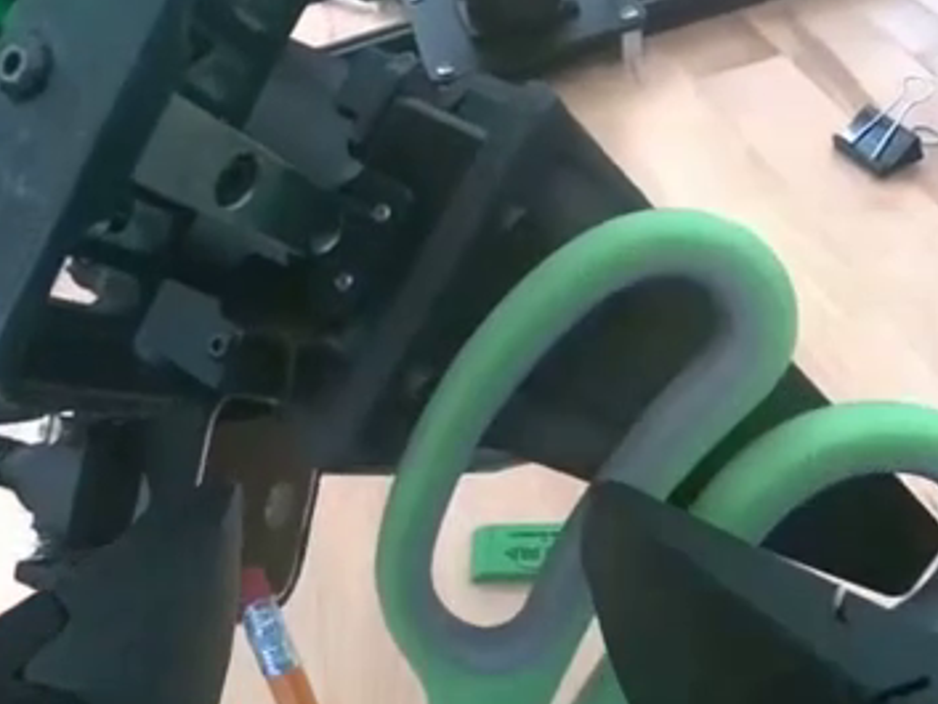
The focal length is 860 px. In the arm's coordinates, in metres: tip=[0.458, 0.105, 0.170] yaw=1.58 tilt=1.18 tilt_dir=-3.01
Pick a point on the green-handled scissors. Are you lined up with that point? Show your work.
Green-handled scissors: pixel (487, 668)
Spot straight below the gripper: (439, 546)
Offset right in the picture ≈ 0.002 m
Offset up in the picture ≈ -0.007 m
Picture right, in the arm's axes = (cos(yaw), sin(yaw)) = (cos(1.58), sin(1.58)) = (-0.009, 1.000)
Picture up, in the arm's axes = (-sin(yaw), cos(yaw)) = (-1.000, -0.009)
Move = offset right × picture right + offset up × picture up = 0.002 × (-0.009, 1.000) + (-0.007) × (-1.000, -0.009) = (0.007, 0.002) m
Target = tip + move = (0.458, 0.105) + (0.007, 0.002) = (0.465, 0.107) m
Length of the move = √(0.007² + 0.002²) = 0.007 m
Lined up (within 0.02 m)? 0.007 < 0.02, so yes
